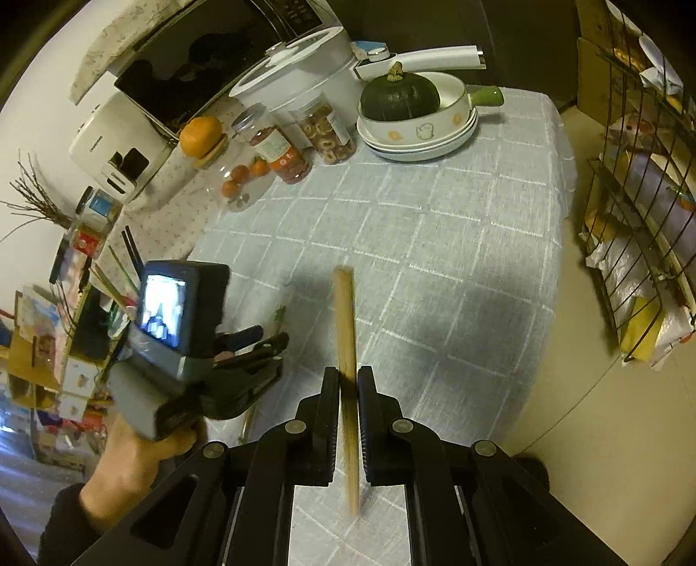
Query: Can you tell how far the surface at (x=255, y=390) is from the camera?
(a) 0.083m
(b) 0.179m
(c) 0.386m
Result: b
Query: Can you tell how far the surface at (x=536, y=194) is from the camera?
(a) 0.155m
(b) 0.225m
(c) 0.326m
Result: b
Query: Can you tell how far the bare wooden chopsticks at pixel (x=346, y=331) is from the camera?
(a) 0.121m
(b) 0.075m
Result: a
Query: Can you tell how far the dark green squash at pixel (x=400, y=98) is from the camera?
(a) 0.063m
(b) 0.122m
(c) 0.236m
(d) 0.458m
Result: c
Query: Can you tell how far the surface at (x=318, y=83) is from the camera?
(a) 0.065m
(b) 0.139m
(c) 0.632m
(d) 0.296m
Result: d
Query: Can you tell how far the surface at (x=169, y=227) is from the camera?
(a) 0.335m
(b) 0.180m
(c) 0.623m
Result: c
